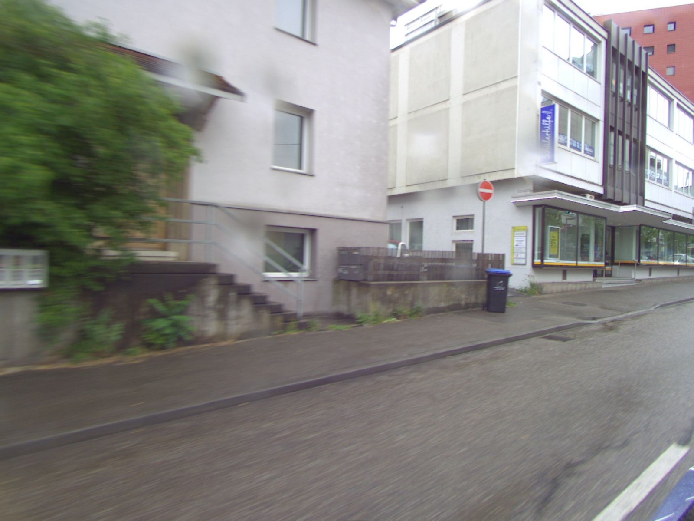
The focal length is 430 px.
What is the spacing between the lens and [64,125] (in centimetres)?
513

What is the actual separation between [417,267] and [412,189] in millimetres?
10712

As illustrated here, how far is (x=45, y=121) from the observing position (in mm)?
4194

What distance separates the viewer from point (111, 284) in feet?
19.6

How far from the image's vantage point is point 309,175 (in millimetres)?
9567

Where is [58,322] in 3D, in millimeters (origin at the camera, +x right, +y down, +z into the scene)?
(-3612, 750, 5499)

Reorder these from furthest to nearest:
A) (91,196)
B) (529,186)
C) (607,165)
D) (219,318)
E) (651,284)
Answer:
(651,284) → (607,165) → (529,186) → (219,318) → (91,196)

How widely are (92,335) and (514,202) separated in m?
14.8

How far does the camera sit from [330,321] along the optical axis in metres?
9.64

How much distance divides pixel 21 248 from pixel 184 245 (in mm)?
2881

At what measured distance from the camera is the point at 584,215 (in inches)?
741

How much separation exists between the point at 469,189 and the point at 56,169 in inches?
626

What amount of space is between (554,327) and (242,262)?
6.48m

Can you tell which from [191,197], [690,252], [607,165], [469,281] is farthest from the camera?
[690,252]

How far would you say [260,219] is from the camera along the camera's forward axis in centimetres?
883

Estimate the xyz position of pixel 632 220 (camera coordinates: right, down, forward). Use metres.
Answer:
(13.79, -1.86, 20.39)

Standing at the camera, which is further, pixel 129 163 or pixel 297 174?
pixel 297 174

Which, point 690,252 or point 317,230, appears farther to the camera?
point 690,252

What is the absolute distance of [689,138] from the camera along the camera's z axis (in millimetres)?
25804

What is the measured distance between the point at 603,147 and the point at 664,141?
783cm

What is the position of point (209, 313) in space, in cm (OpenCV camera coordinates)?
(-216, 79, 682)

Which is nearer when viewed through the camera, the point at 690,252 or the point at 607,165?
the point at 607,165

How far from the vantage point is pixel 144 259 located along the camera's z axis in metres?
6.42
